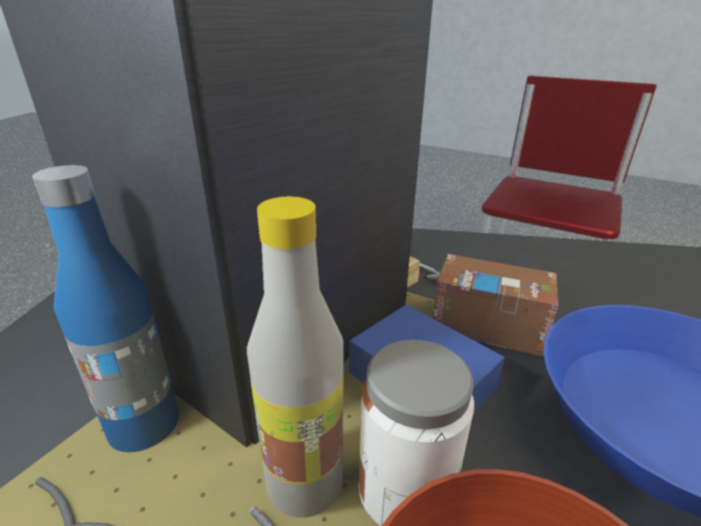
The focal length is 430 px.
Q: depth from camera for the bottle seen at (106, 317)
A: 298mm
Q: how far apart point (319, 437) and point (587, 346)
A: 340mm
Q: closest to cam between the box seen at (497, 302) and the jar seen at (411, 422)?
A: The jar
Q: What is the depth value of point (587, 346)?
A: 472mm
Q: The box seen at (497, 302) is how far from the bottle seen at (106, 317)?
A: 361mm
